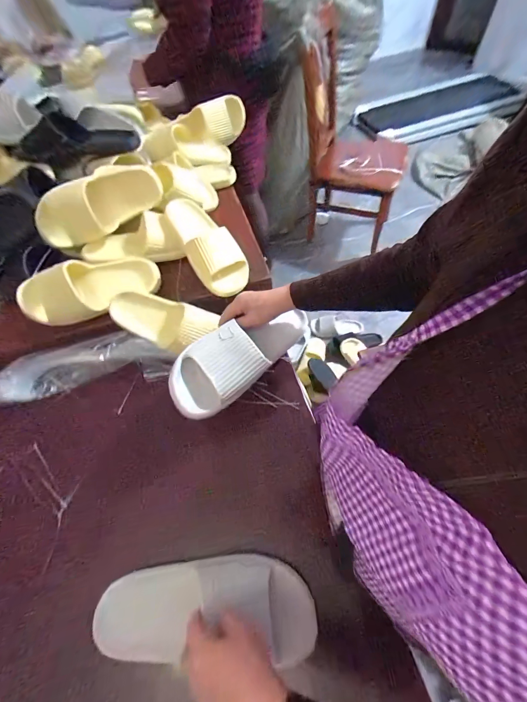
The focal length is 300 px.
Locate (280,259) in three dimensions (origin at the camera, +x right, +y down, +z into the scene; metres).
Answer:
(0.101, -0.552, 1.795)

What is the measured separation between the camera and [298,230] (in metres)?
1.822

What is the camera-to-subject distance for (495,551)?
0.489 ft

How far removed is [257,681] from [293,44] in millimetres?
1589

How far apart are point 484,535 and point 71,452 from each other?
0.603 metres

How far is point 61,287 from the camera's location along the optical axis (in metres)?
0.536

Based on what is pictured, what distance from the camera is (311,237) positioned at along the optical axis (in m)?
1.883

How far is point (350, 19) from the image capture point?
6.075 ft

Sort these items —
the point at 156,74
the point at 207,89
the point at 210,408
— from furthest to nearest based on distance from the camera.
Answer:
the point at 207,89
the point at 156,74
the point at 210,408

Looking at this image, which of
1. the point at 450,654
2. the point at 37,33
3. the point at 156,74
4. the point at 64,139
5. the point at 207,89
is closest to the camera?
the point at 450,654

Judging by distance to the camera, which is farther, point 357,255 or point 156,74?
point 357,255

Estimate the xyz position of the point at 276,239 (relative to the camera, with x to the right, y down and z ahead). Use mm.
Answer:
(79, -679, 1802)

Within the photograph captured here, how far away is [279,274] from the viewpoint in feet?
5.821

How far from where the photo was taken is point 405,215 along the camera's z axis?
6.474ft

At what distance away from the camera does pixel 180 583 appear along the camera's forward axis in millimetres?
416

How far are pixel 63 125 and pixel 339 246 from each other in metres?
1.605

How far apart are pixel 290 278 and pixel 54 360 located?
4.730 ft

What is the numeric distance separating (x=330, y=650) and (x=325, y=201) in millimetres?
1864

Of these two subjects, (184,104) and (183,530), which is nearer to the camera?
(183,530)

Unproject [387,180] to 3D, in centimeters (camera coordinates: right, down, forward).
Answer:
(61.8, -85.0, 147.6)

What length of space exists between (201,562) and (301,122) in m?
1.758

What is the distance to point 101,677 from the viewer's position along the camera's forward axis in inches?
19.31

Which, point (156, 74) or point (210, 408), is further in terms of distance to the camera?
point (156, 74)
